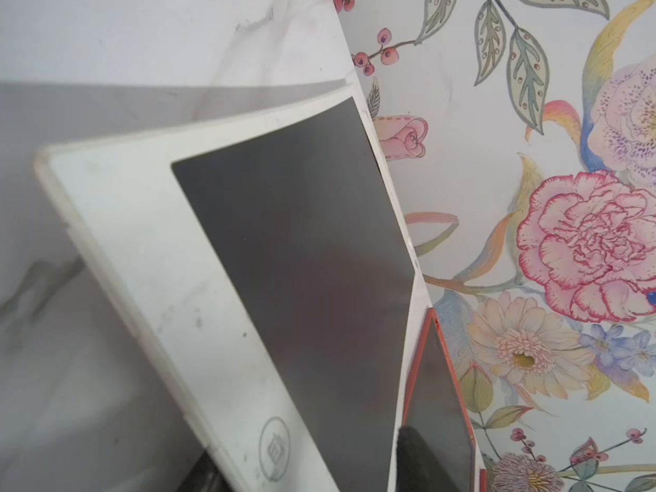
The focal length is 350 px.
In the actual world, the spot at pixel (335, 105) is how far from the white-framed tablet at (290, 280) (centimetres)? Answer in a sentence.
Going straight from the spot at pixel (335, 105) to the white-framed tablet at (290, 280) covers 13.7 centimetres.

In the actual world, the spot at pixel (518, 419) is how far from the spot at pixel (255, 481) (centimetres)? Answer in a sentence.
Going straight from the spot at pixel (518, 419) to the spot at pixel (255, 481) covers 48.1 centimetres.

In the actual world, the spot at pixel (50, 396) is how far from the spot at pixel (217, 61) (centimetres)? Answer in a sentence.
Going straight from the spot at pixel (50, 396) to the spot at pixel (217, 61) covers 11.8 centimetres.

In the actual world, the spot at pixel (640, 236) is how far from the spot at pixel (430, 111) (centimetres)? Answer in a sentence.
Going straight from the spot at pixel (640, 236) to the spot at pixel (430, 111) covers 23.0 centimetres.

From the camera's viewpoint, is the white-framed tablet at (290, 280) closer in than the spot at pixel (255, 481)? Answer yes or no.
No.

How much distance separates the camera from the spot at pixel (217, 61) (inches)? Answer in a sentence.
The spot at pixel (217, 61) has a depth from the camera of 5.4 inches.

